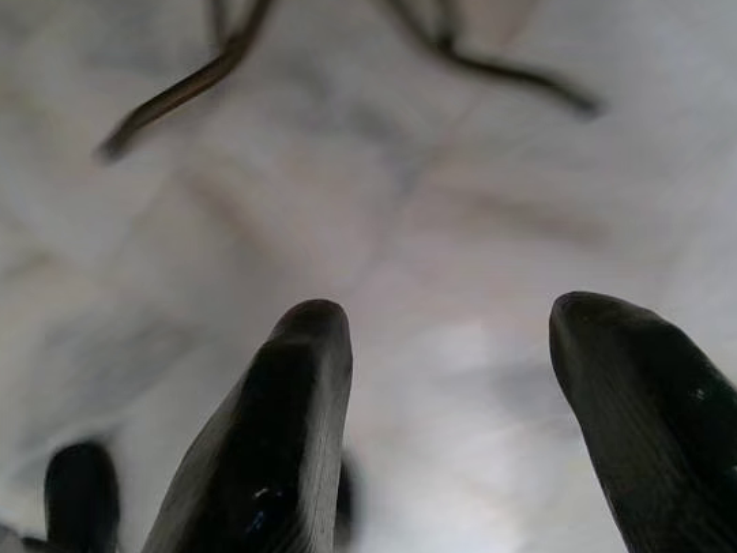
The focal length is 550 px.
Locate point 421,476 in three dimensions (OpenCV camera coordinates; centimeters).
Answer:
(5.9, 22.2, 60.6)

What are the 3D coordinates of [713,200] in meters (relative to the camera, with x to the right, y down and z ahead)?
(0.462, -0.101, 0.713)

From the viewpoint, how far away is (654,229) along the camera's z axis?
713 millimetres

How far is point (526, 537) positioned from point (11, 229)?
77.1 centimetres

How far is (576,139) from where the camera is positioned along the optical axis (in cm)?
73.6

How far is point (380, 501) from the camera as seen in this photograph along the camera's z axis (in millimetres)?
603

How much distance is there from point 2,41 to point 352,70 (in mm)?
514

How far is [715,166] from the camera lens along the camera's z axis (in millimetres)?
717

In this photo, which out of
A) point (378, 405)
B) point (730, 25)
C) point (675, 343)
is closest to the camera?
point (675, 343)

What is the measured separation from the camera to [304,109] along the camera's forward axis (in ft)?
2.470

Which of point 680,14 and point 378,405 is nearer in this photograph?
point 378,405

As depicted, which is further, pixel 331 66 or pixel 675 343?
pixel 331 66

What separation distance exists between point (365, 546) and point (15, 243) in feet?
2.010

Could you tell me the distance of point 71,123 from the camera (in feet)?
2.595

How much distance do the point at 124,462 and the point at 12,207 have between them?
40.2cm

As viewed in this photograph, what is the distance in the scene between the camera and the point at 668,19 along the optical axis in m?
0.749

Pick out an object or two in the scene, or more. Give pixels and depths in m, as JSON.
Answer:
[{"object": "pale tiled floor", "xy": [503, 160], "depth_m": 0.733}]

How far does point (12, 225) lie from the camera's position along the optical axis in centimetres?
77.6
